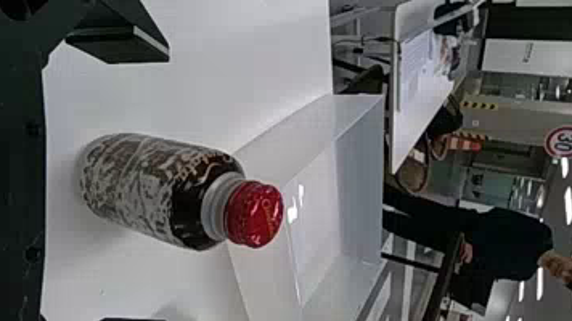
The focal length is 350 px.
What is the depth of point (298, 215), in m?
0.508
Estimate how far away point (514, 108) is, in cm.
757.2
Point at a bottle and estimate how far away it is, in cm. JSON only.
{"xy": [167, 188], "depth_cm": 19.1}
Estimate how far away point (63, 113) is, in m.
0.215
